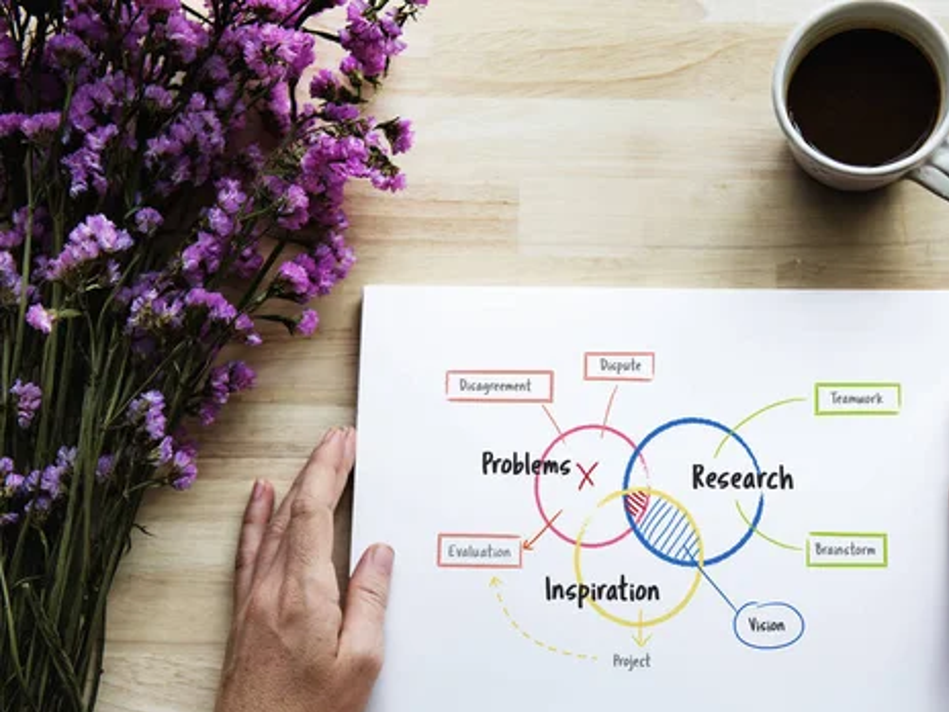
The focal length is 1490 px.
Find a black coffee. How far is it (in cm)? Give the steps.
Location: (866, 97)
Edges: (788, 99), (939, 95)
Size in pixels = sqrt((939 - 788)**2 + (99 - 95)**2) = 151 px
Actual size ~ 7.0 cm
Distance from the camera = focal length * actual size / size in pixels = 1490 * 7.0 / 151 = 69.1 cm
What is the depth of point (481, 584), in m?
0.717
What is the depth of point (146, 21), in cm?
68.0
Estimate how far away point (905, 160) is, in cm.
67.1
